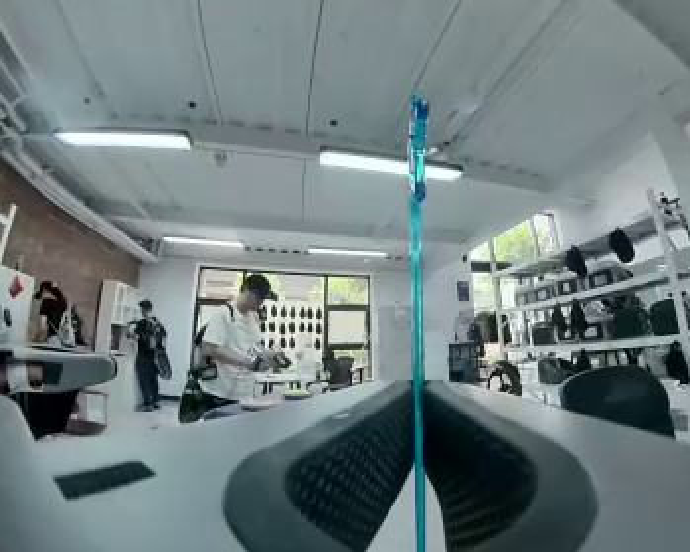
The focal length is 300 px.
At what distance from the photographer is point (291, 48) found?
1619mm

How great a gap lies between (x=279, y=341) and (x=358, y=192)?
351.6 cm

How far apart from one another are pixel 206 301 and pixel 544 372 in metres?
5.69

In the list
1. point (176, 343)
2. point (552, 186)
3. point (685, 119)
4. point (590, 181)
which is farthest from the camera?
point (176, 343)

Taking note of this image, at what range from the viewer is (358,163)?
2.20m

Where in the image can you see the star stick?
(416,327)

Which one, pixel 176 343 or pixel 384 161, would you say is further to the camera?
pixel 176 343

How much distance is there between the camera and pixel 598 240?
5.680ft

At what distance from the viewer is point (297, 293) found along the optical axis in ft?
19.74

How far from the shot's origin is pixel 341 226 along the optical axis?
4383mm

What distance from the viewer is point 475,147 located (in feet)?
7.93

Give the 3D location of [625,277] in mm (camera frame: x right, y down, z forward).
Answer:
(2196, 91, 1722)

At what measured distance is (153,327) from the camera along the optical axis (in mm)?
4437

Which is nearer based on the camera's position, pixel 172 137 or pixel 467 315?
pixel 172 137

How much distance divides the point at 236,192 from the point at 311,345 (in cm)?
329.7

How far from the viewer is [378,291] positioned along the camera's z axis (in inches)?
231.42

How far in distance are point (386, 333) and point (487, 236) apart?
2.66 metres

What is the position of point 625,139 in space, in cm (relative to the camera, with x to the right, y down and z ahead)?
(235.3, -113.8, 165.1)
